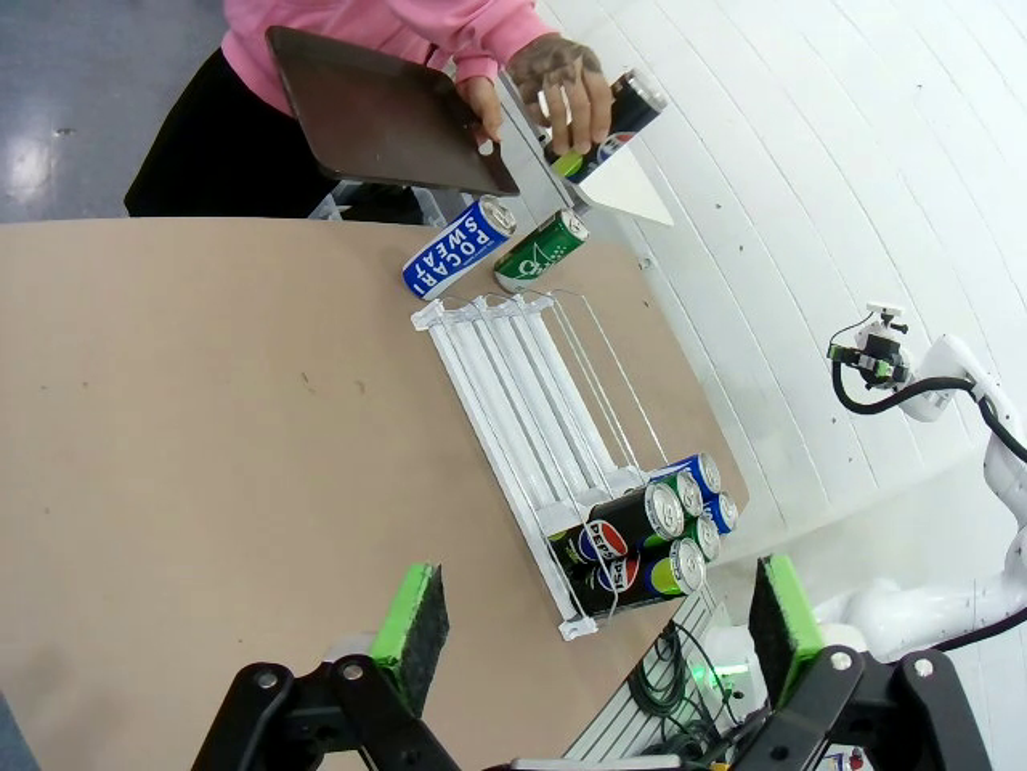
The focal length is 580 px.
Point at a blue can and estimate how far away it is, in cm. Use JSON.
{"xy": [487, 224], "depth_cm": 55.0}
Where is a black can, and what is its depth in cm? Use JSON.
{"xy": [665, 574], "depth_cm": 50.7}
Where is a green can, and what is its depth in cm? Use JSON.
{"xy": [562, 233], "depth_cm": 68.2}
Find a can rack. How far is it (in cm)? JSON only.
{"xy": [522, 400], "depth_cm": 67.0}
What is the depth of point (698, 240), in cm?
200.2
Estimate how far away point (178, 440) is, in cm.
37.0
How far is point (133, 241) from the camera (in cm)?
39.5
